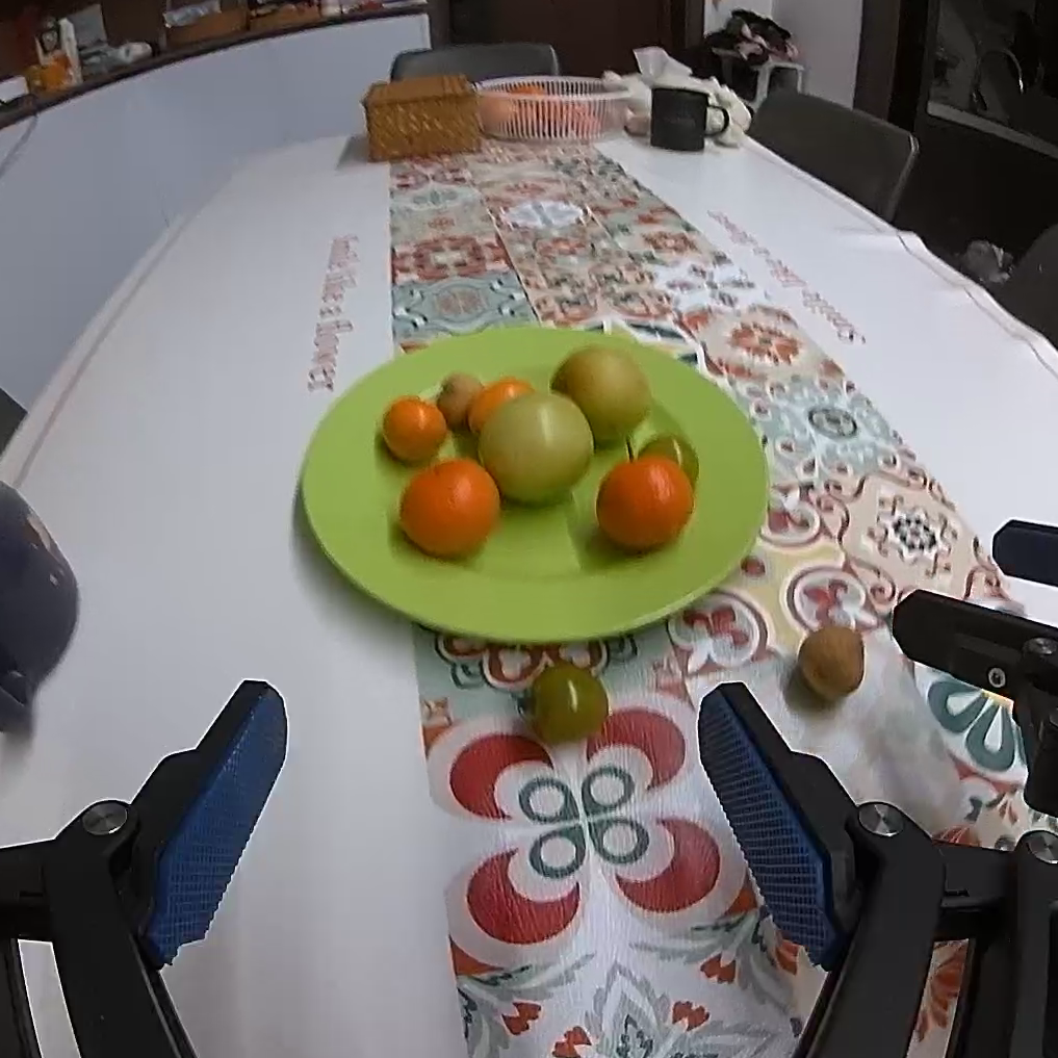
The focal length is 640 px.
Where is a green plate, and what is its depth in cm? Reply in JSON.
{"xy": [548, 577], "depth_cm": 25.9}
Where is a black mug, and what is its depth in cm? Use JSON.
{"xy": [675, 108], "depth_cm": 74.9}
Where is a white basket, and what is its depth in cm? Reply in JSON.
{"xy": [519, 108], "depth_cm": 79.3}
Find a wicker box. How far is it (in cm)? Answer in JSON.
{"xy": [415, 118], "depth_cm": 74.1}
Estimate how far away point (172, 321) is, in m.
0.473
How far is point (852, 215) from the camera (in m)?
0.622
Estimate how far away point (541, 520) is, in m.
0.285
